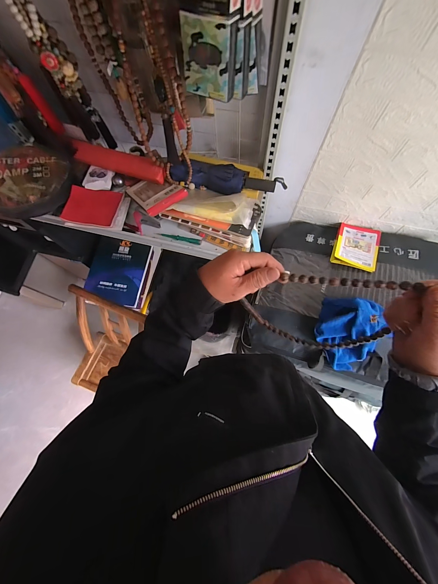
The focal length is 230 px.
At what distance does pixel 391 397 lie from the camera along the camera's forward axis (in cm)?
36.3

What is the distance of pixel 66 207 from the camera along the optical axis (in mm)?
739

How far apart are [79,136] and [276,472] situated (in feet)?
3.31

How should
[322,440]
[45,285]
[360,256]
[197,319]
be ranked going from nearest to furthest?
[322,440] < [197,319] < [360,256] < [45,285]

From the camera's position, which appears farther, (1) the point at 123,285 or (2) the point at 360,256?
(1) the point at 123,285

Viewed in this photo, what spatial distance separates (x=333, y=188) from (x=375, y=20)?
0.42 m

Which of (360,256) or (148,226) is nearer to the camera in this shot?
(148,226)

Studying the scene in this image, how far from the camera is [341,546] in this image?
17.1 cm

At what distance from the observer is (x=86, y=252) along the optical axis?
1.34 metres

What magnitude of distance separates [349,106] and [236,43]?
13.15 inches

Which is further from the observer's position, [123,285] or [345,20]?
[123,285]

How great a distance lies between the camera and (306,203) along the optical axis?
908 millimetres

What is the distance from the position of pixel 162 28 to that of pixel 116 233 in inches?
18.78

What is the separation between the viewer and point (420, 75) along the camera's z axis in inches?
18.92

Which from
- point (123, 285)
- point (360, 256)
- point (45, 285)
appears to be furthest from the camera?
point (45, 285)

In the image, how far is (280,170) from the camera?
0.79 metres

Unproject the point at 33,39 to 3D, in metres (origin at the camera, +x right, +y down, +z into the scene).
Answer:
(-0.393, -0.533, 0.487)

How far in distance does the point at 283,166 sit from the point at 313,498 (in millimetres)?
839

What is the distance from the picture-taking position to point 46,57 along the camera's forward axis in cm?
51.6

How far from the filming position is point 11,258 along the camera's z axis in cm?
122.9

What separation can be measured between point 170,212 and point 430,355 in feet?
2.12

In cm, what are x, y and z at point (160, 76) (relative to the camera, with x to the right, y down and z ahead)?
(-12.4, -45.9, 48.9)

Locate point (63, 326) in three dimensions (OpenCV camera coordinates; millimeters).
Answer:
(-1135, 255, 1679)
